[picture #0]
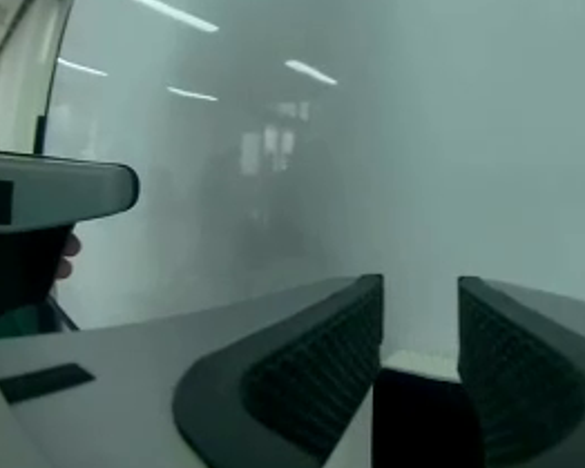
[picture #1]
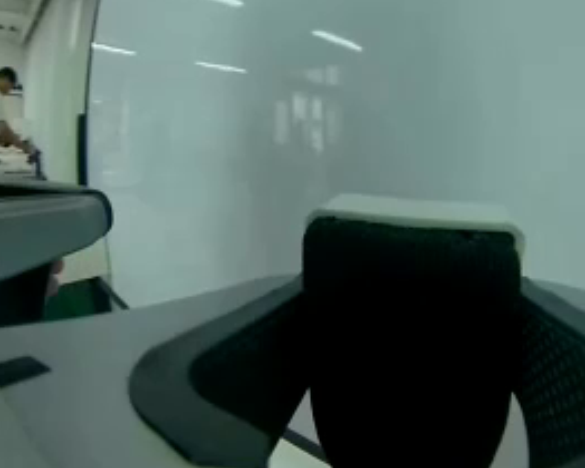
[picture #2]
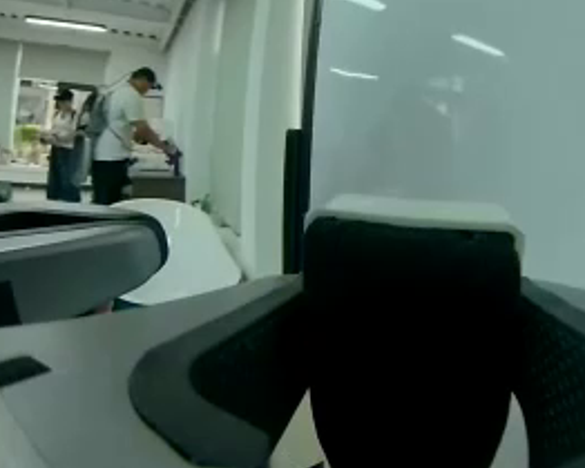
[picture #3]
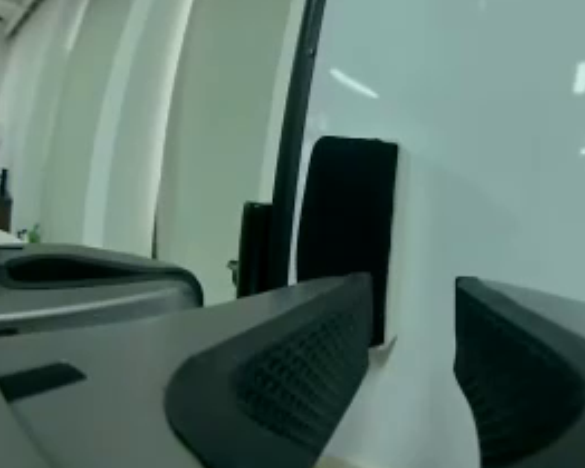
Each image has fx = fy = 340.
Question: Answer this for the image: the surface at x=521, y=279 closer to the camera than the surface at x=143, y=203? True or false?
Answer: True

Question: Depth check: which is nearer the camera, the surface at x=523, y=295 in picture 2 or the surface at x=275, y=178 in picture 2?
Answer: The surface at x=523, y=295 in picture 2, by the look of it.

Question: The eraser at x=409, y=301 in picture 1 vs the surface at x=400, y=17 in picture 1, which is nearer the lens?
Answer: It looks like the eraser at x=409, y=301 in picture 1 is nearer.

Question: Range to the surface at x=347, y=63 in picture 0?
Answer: I'd estimate 17.7cm.

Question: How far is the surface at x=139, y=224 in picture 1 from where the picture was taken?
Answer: Around 49.6cm.

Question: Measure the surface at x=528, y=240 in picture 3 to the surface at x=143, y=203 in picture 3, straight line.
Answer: approx 156.9cm

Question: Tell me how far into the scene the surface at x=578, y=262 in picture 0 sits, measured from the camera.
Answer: It's 11.8cm away.

